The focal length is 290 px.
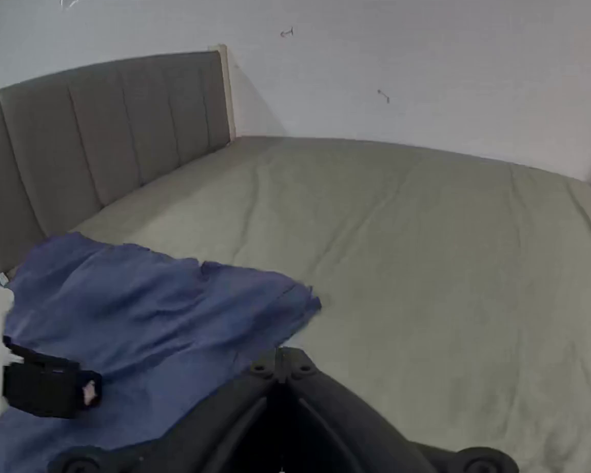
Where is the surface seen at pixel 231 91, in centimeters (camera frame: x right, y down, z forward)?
(-24.8, -57.3, 103.7)

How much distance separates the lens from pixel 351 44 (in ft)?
2.653

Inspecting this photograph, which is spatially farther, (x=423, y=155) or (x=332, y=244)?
(x=423, y=155)

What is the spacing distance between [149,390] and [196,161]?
29.56 inches

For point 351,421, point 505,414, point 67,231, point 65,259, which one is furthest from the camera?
point 67,231

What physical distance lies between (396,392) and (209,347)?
18.8 cm

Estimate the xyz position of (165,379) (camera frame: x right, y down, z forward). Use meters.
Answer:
(-0.124, 0.140, 0.243)

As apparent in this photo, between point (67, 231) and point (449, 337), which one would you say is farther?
point (67, 231)

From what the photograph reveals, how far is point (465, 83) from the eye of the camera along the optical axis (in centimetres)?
74.0

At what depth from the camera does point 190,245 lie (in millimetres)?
447

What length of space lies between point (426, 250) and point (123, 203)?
657 millimetres

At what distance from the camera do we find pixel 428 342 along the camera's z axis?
0.902 ft

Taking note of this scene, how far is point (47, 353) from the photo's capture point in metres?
0.249

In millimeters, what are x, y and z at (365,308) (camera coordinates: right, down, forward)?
(80, 83, 324)

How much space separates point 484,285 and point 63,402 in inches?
19.30

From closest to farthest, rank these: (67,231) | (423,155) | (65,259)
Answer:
(65,259) → (67,231) → (423,155)

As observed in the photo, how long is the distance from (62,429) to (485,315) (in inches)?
18.57

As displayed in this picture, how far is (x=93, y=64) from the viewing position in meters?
0.511

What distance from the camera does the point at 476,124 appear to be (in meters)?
0.790

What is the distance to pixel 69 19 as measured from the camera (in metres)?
1.064

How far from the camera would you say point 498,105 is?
28.70 inches

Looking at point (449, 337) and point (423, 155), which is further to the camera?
point (423, 155)

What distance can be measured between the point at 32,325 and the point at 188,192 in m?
0.444
